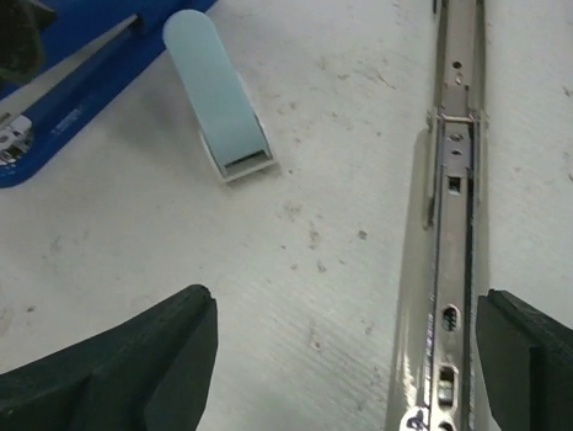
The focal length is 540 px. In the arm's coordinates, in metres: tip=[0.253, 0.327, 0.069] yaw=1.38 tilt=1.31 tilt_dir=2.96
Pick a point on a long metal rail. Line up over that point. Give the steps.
Long metal rail: pixel (451, 246)
Where the gripper would land: (358, 351)
Error right in the image ≈ 0.036 m
Error up in the image ≈ 0.032 m
Image right, in the arm's axes = (cos(yaw), sin(yaw)) = (cos(1.38), sin(1.38)) = (0.190, 0.982)
Image up, in the arm's axes = (-sin(yaw), cos(yaw)) = (-0.982, 0.190)
Move = error right × image right + error up × image up = 0.036 × (0.190, 0.982) + 0.032 × (-0.982, 0.190) = (-0.025, 0.041) m
Target = tip + move = (0.253, 0.327) + (-0.025, 0.041) = (0.228, 0.368) m
Distance to move = √((-0.025)² + 0.041²) = 0.048 m
Lined up to begin with (within 0.02 m)? 0.048 ≥ 0.02, so no
